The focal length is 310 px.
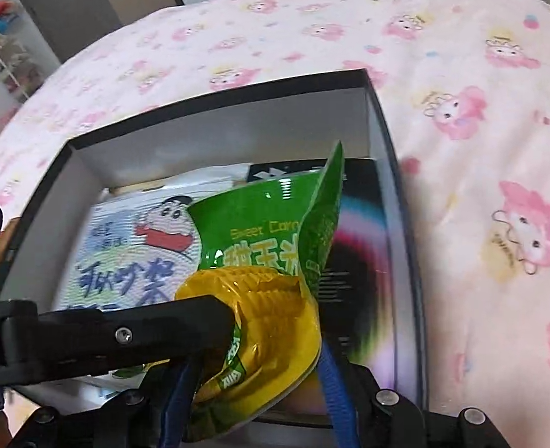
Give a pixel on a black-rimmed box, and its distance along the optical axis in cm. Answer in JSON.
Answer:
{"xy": [403, 227], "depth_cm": 12.8}

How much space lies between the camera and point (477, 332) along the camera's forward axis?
0.152 m

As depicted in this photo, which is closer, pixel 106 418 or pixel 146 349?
pixel 106 418

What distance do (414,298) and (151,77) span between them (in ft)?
1.990

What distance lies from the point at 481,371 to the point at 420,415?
0.118 m

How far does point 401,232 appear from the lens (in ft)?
0.443

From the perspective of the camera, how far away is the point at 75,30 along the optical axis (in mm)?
1890

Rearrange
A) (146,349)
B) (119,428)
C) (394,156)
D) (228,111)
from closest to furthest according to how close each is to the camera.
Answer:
(119,428) → (146,349) → (394,156) → (228,111)

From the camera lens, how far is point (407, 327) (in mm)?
116

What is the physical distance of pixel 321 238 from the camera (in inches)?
5.14

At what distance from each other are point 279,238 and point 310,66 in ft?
1.145

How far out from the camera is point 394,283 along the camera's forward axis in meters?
0.169

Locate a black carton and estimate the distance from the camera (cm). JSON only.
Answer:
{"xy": [363, 247], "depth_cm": 18.9}

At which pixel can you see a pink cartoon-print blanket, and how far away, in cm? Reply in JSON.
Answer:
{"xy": [512, 197], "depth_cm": 18.5}

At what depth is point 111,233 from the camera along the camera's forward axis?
0.253 metres

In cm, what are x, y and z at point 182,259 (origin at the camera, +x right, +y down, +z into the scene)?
(-6.6, 2.5, 21.3)

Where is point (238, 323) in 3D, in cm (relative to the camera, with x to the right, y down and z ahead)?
(-1.3, 3.5, 10.3)

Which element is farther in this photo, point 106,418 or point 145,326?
point 145,326

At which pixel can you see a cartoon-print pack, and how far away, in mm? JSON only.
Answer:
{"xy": [123, 257], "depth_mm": 231}

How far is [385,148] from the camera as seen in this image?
16.1cm

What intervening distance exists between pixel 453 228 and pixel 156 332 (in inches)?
8.10
